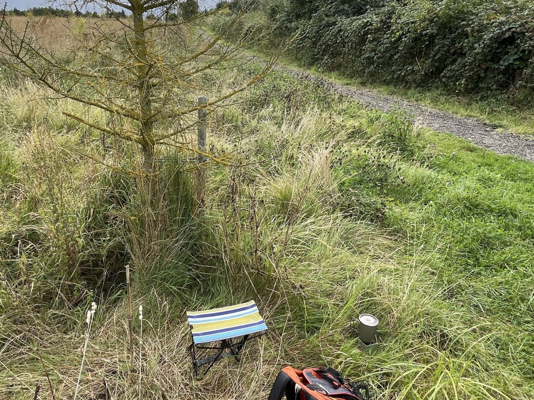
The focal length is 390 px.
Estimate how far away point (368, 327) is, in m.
2.102
